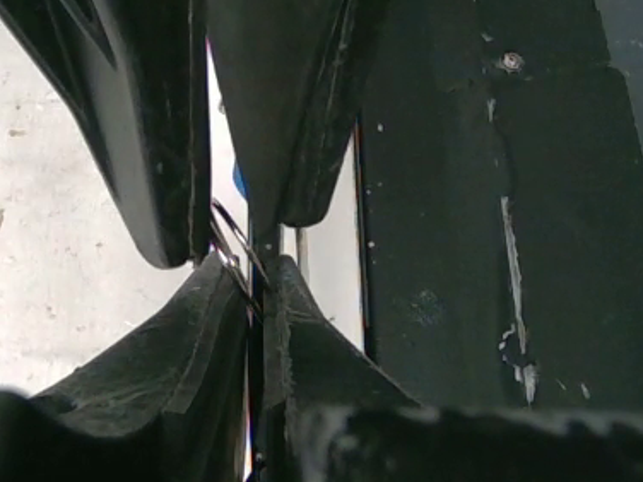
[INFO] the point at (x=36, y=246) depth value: 12 inches
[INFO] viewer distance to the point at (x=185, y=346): 4 inches
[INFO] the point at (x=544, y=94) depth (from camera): 14 inches
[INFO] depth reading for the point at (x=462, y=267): 13 inches
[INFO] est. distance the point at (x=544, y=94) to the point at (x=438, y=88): 2 inches
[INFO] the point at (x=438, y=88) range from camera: 14 inches
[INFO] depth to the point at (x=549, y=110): 14 inches
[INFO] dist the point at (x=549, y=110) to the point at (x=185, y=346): 12 inches
